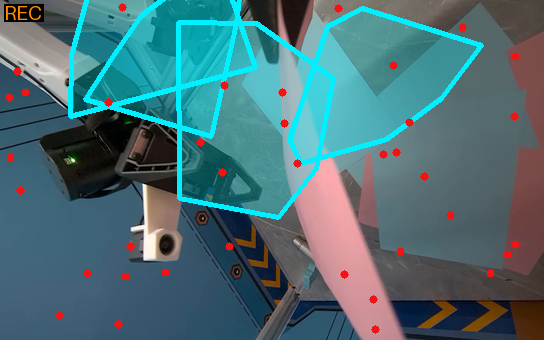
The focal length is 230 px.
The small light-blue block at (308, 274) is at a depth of 25 inches.
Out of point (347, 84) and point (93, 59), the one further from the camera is point (347, 84).
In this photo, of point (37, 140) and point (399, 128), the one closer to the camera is point (399, 128).
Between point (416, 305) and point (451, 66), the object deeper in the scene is point (416, 305).
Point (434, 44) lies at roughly 14 inches from the camera.
